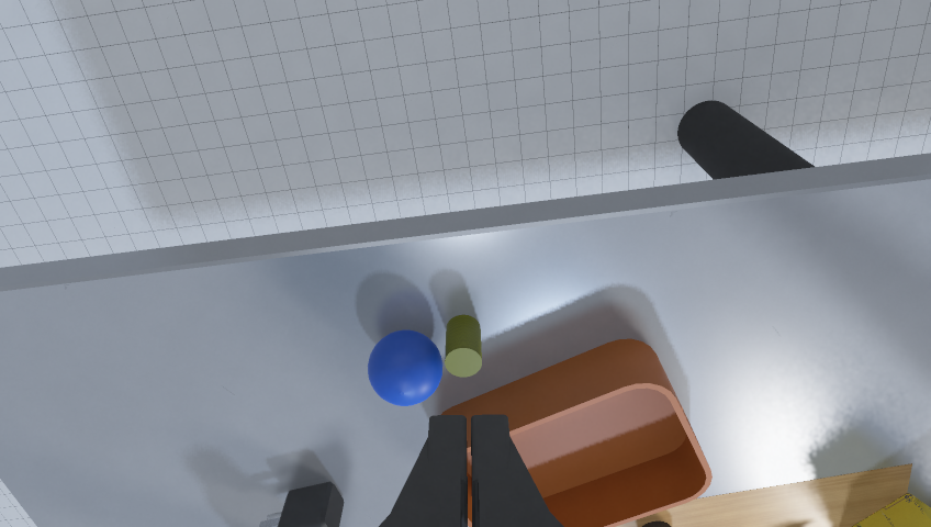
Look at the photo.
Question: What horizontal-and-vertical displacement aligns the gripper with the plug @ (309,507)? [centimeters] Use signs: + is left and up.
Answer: (10.5, -25.7)

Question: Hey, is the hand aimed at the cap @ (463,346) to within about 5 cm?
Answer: No.

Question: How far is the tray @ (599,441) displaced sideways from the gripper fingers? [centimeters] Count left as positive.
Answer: -9.0

